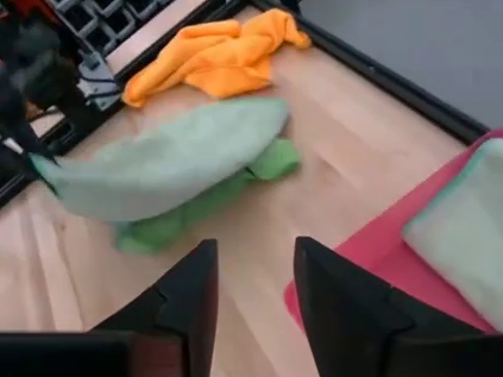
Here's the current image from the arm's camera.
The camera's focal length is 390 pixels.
whats the distance to the green towel at (x=146, y=234) from the gripper fingers
[cm] Digits only.
43
